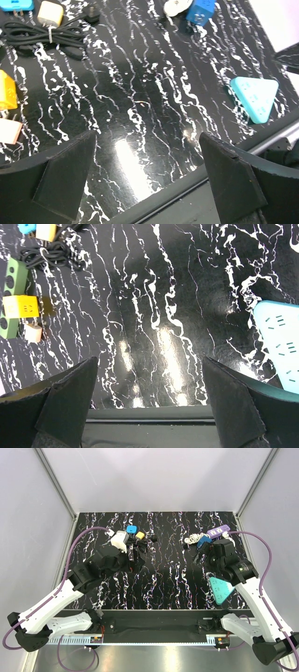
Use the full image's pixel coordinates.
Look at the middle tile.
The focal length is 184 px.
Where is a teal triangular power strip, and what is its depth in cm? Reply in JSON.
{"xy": [280, 345], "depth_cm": 26.6}
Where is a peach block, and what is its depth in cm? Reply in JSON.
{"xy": [34, 332], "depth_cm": 51.3}
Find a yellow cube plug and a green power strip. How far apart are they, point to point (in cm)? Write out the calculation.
Yellow cube plug: pixel (21, 306), depth ≈ 47.9 cm
Green power strip: pixel (12, 294), depth ≈ 51.7 cm
Offset across the image ≈ 6.6 cm
Depth offset = 51.7 − 47.9 = 3.8 cm
Straight-line distance = √(offset across the image² + depth offset²) = √(6.6² + 3.8²) = 7.6 cm
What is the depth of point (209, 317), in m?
0.333
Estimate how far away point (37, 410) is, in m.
0.073
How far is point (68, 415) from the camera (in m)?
0.098
